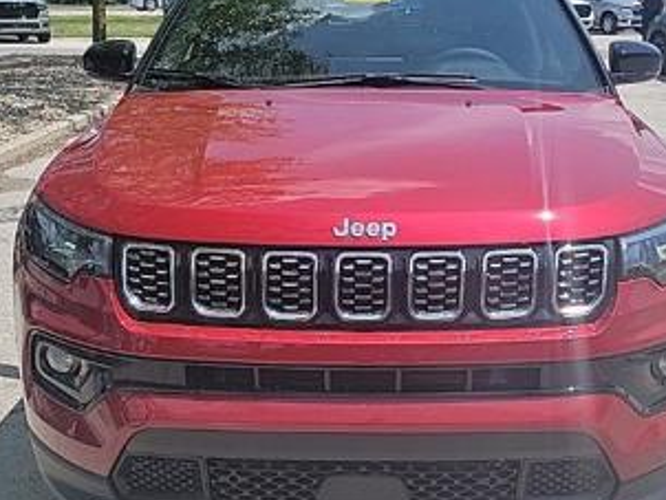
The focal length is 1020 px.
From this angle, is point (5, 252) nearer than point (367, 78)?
No

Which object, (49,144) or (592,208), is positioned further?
(49,144)

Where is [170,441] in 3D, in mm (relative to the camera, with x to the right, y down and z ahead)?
(-380, 450, 2431)

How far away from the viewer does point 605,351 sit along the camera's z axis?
239 centimetres

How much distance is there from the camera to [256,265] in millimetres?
2399

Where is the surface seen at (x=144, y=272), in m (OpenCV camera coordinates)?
(-0.45, 0.05, 2.47)

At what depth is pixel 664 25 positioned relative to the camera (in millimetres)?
18488

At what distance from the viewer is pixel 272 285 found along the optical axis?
2399mm

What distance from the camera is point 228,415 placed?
7.82 ft

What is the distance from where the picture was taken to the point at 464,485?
2442 millimetres

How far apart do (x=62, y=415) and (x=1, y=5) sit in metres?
24.7

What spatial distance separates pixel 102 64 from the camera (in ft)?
15.3

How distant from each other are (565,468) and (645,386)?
279 mm

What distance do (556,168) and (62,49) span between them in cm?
2295

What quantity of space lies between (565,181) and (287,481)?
1.02 metres

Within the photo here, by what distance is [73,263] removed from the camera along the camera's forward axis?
2.57 m

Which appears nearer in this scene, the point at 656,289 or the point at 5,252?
the point at 656,289

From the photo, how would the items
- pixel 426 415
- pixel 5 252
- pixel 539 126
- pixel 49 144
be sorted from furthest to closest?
1. pixel 49 144
2. pixel 5 252
3. pixel 539 126
4. pixel 426 415

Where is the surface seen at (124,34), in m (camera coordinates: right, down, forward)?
(-6.39, -6.64, 31.52)

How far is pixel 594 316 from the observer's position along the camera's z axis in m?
2.40

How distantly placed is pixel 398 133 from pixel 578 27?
143 cm

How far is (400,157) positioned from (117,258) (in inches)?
30.4

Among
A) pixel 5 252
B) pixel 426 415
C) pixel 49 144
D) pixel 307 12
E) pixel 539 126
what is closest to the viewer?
pixel 426 415
